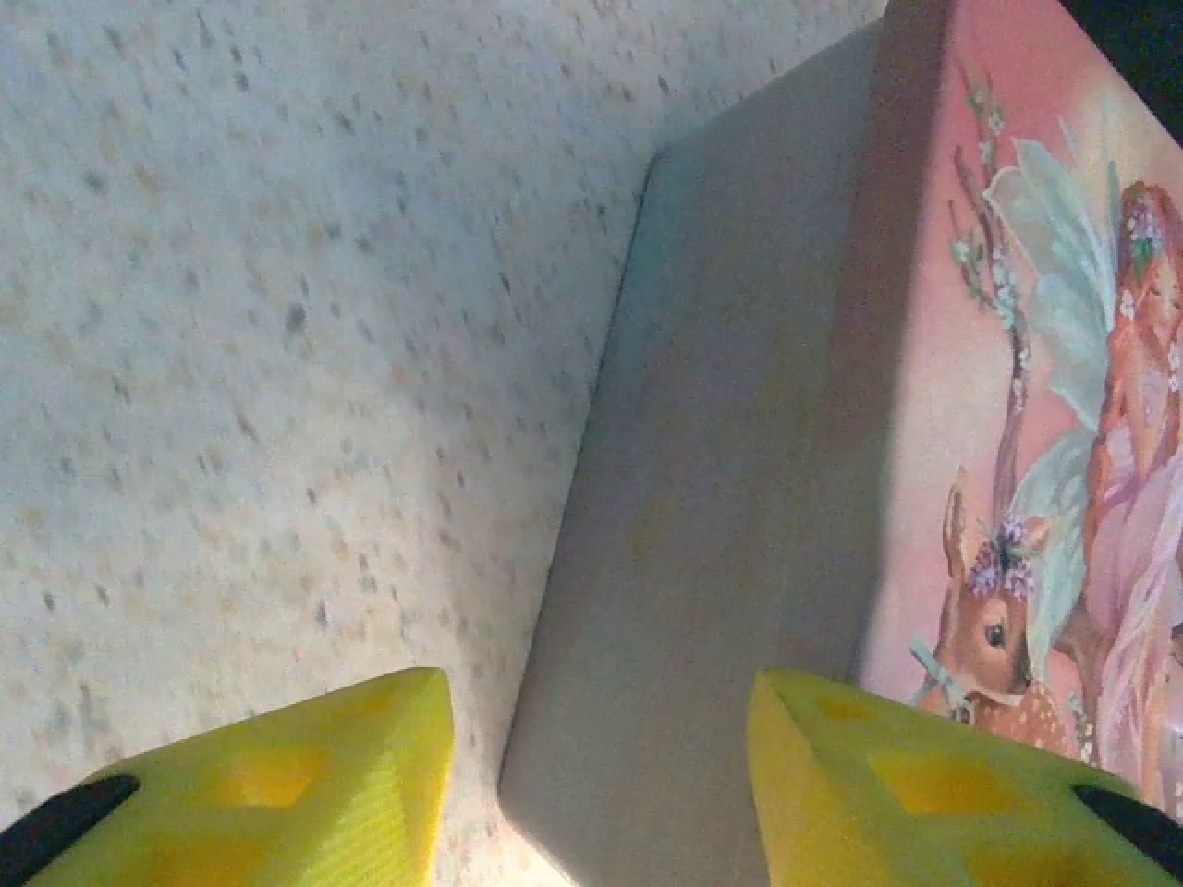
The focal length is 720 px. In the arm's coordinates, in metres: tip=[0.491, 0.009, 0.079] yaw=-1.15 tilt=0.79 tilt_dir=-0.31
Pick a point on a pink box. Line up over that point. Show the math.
Pink box: pixel (738, 499)
Going straight down, the gripper lands at: (421, 630)
Gap right in the image ≈ 0.034 m
Gap up in the image ≈ 0.027 m
Image right, in the arm's axes = (cos(yaw), sin(yaw)) = (cos(-1.15), sin(-1.15)) = (0.408, -0.913)
Image up, in the arm's axes = (-sin(yaw), cos(yaw)) = (0.913, 0.408)
Move = gap right × image right + gap up × image up = 0.034 × (0.408, -0.913) + 0.027 × (0.913, 0.408) = (0.039, -0.020) m
Goal = tip + move = (0.491, 0.009) + (0.039, -0.020) = (0.530, -0.011) m
Length of the move = √(0.039² + (-0.020)²) = 0.044 m
Lined up before moving (within 0.02 m)? 0.044 ≥ 0.02, so no
